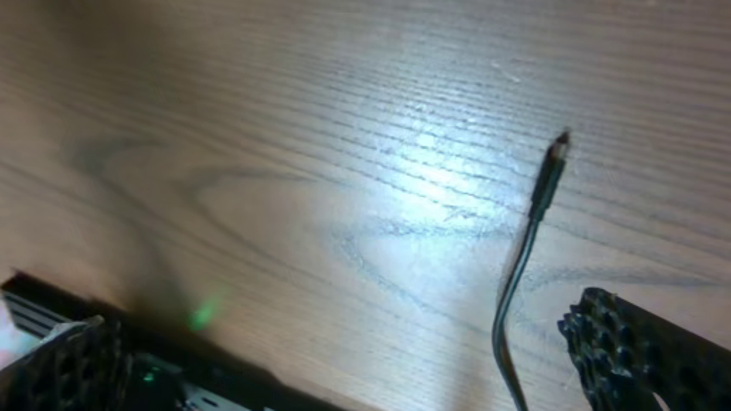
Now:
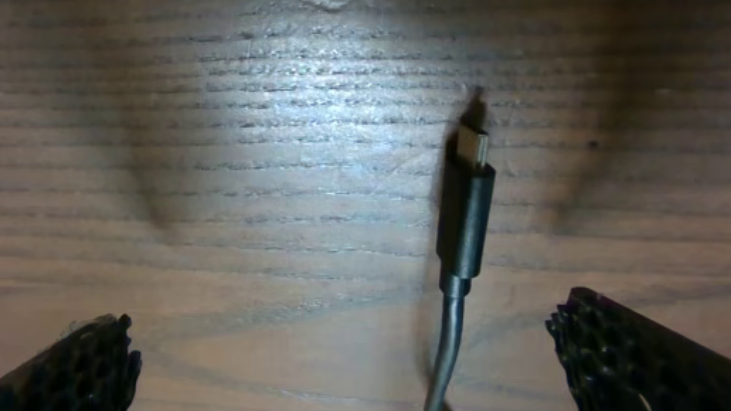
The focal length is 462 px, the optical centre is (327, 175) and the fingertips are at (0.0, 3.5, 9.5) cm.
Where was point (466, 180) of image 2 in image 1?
[552, 164]
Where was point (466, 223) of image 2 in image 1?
[547, 185]
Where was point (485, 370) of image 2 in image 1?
[538, 313]
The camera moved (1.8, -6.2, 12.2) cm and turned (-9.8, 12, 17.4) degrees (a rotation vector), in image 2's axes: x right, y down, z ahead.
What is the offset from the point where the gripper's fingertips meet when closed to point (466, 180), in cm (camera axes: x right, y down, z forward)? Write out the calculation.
Same point in image 1: (552, 164)
Lens distortion: small
With the camera's turn undone = (552, 164) rotated by (9.8, -12, -17.4) degrees = (423, 38)
Parallax in y = 38 - 180 = -142 px
Pixels from centre = 38 - 175 = -137 px
Depth = (focal length * move down - pixels from centre * move ahead) / parallax = (462 * (-6.2) - (-137) * 12.2) / (-142) = (-2864.4 - (-1671.4)) / (-142) = -1193 / (-142) = 8.4 cm
Right of the camera = (x - centre x) * depth / focal length = (466 - 327) * 8.4 / 462 = 2.5 cm
Down from the camera = (y - centre y) * depth / focal length = (180 - 175) * 8.4 / 462 = 0.1 cm
Offset = (right, down, depth) - fingertips = (2.5, 0.1, 8.4) - (0.0, 3.5, 9.5) = (2.5, -3.4, -1.1) cm
Would the fingertips close on that exact spot? no
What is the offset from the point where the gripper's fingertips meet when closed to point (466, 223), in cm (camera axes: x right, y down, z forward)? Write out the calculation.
Same point in image 1: (547, 185)
Lens distortion: small
With the camera's turn undone = (547, 185) rotated by (9.8, -12, -17.4) degrees = (424, 59)
Parallax in y = 59 - 223 = -164 px
Pixels from centre = 59 - 175 = -116 px
Depth = (focal length * move down - pixels from centre * move ahead) / parallax = (462 * (-6.2) - (-116) * 12.2) / (-164) = (-2864.4 - (-1415.2)) / (-164) = -1449.2 / (-164) = 8.8 cm
Right of the camera = (x - centre x) * depth / focal length = (466 - 327) * 8.8 / 462 = 2.6 cm
Down from the camera = (y - centre y) * depth / focal length = (223 - 175) * 8.8 / 462 = 0.9 cm
Offset = (right, down, depth) - fingertips = (2.6, 0.9, 8.8) - (0.0, 3.5, 9.5) = (2.6, -2.6, -0.7) cm
Would the fingertips close on that exact spot? no
